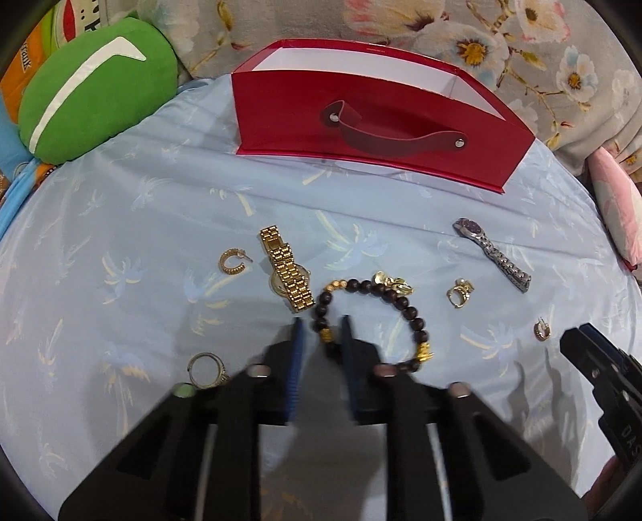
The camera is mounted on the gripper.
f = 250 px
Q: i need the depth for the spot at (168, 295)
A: 13.0 cm.
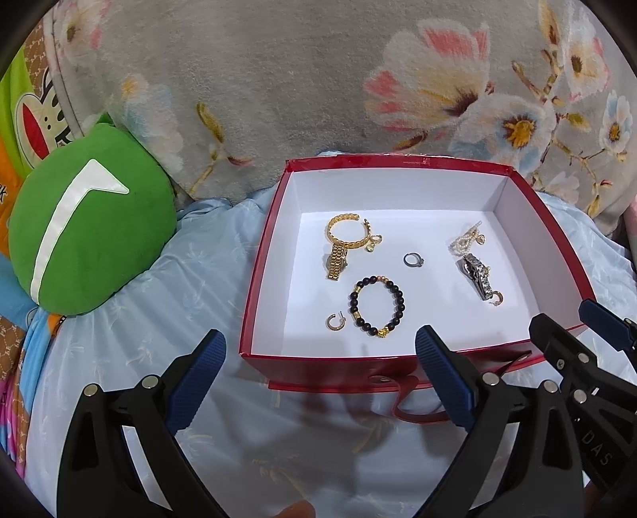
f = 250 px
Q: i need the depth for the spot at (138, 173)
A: 29.6 cm.
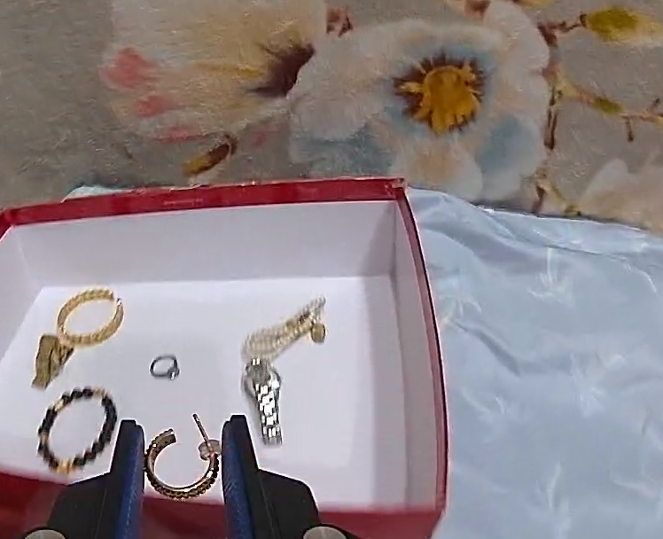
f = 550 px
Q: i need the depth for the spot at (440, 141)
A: 43.0 cm.
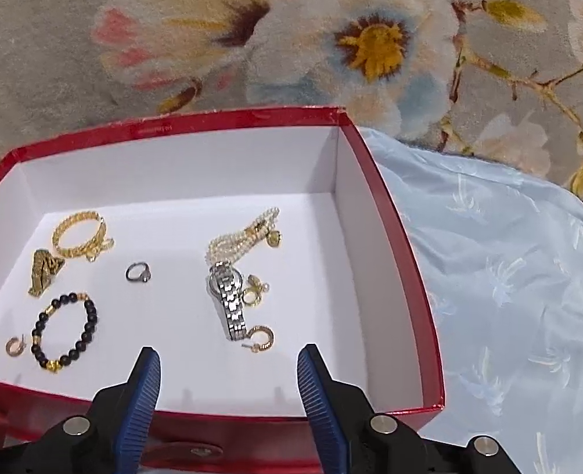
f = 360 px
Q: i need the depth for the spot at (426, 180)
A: 33.5 cm.
